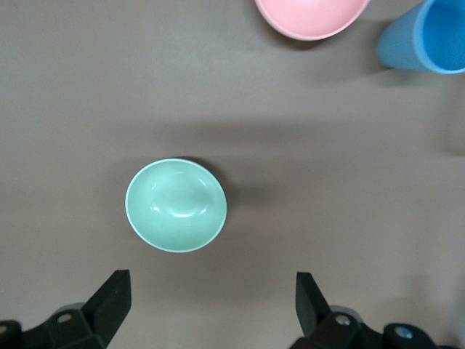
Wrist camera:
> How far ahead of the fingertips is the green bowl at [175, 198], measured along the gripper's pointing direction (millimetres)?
257 millimetres
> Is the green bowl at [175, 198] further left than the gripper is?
Yes
